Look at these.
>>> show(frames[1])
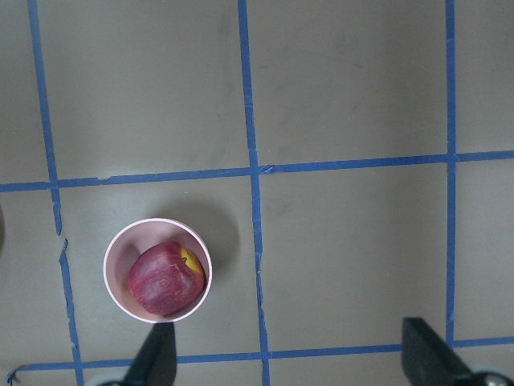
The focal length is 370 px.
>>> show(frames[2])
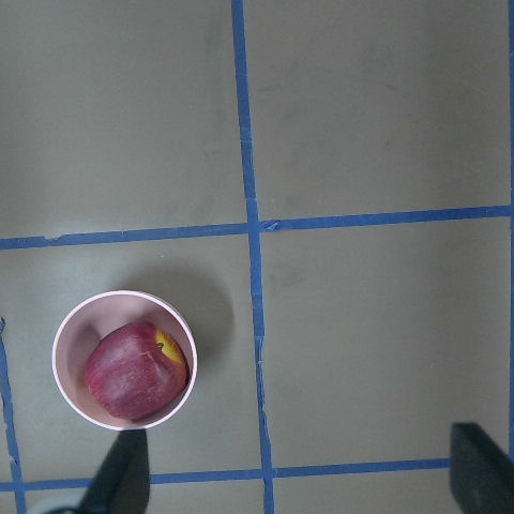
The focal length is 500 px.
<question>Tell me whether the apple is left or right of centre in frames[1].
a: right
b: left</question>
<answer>b</answer>
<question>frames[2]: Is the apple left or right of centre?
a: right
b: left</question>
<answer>b</answer>
